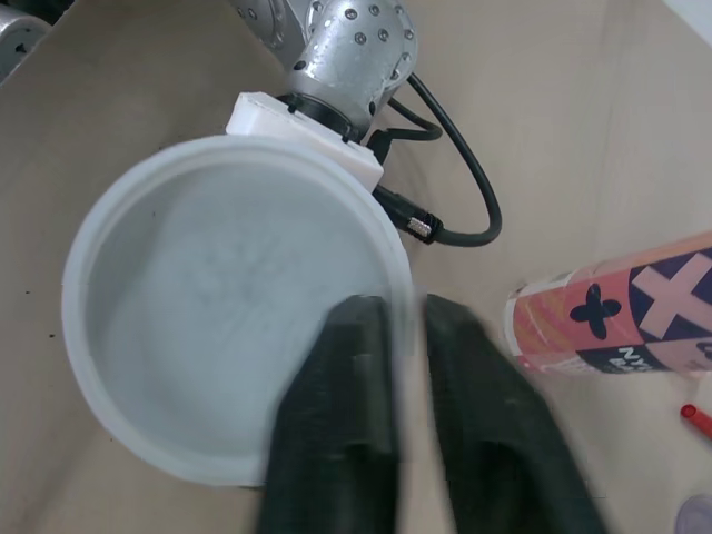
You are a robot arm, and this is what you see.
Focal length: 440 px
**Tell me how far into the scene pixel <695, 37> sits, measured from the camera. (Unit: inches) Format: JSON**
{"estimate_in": 20.8}

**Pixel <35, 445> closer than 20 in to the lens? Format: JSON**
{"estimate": true}

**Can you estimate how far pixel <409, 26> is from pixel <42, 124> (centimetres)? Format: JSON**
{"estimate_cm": 18.3}

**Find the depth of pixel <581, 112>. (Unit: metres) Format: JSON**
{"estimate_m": 0.389}

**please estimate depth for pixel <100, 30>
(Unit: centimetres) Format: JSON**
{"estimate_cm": 23.0}

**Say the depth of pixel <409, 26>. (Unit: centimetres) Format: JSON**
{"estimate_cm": 20.6}

